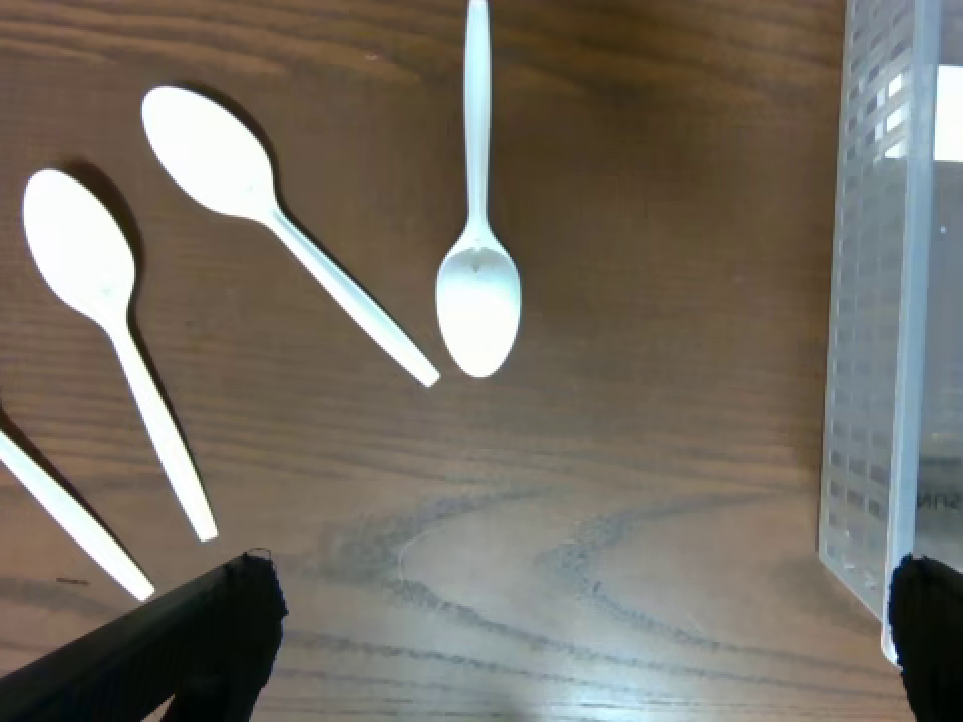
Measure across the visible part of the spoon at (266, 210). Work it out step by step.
True size ~ 17.5 cm
Endpoints: (149, 93), (436, 379)
Size in the image = sqrt((436 - 149)**2 + (379 - 93)**2) = 405 px
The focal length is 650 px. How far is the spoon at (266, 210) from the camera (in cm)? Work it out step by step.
Depth = focal length * true size / size in the image = 650 * 17.5 / 405 = 28.1 cm
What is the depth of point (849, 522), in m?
0.278
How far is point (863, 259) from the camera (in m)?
0.274
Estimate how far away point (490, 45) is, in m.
0.294
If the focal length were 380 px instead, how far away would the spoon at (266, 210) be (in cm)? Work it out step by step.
Depth = focal length * true size / size in the image = 380 * 17.5 / 405 = 16.4 cm
